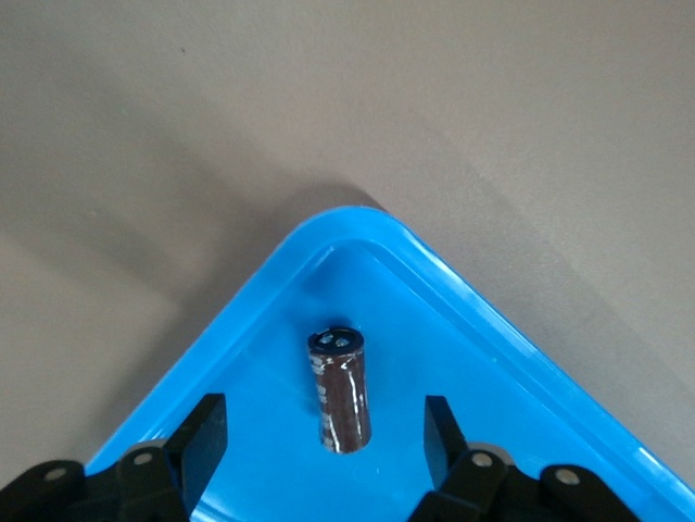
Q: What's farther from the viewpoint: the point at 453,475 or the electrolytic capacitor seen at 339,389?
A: the electrolytic capacitor seen at 339,389
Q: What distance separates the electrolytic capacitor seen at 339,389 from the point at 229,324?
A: about 6.2 cm
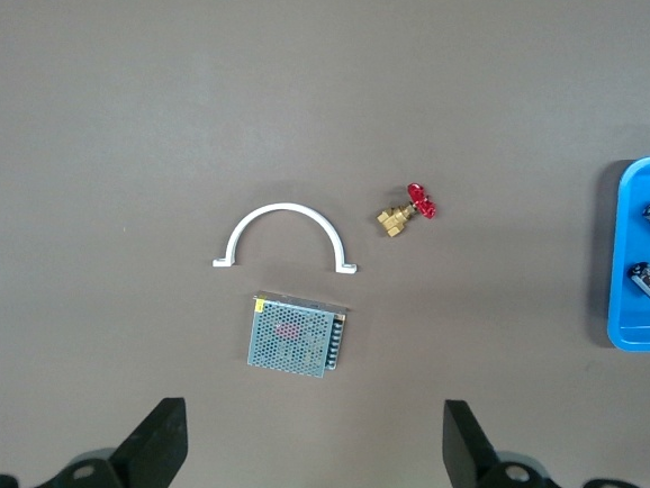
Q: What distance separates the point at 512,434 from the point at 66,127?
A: about 78.6 cm
